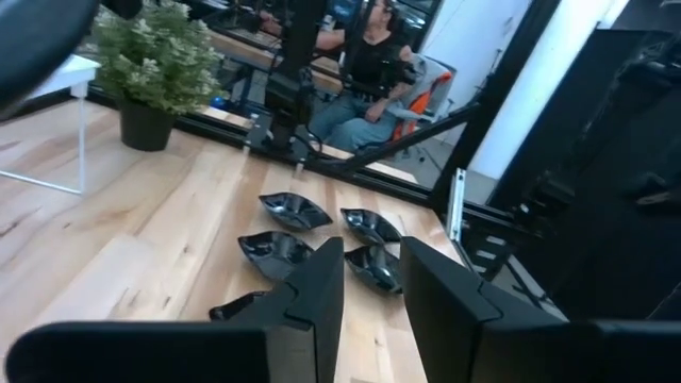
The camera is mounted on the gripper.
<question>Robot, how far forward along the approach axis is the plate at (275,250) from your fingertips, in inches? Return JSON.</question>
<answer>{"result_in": 10.5}</answer>
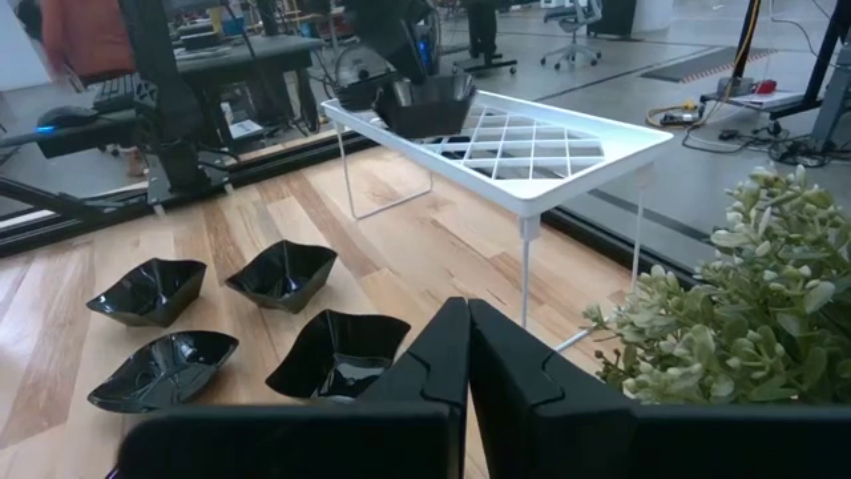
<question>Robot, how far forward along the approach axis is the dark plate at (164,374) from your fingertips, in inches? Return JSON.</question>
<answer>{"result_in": 7.6}</answer>
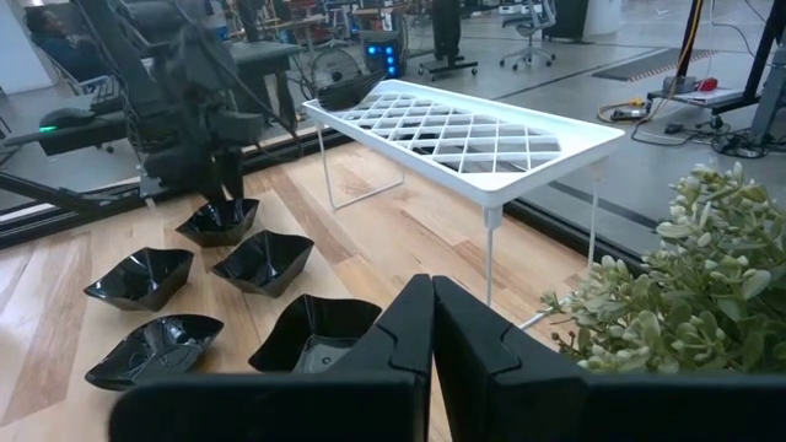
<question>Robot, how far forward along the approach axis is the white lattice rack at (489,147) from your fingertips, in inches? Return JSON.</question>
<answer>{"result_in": 9.1}</answer>
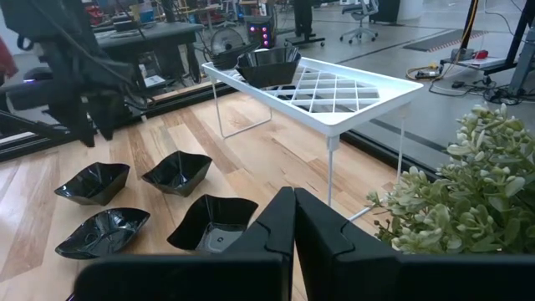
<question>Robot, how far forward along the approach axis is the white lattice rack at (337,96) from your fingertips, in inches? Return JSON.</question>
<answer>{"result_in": 8.9}</answer>
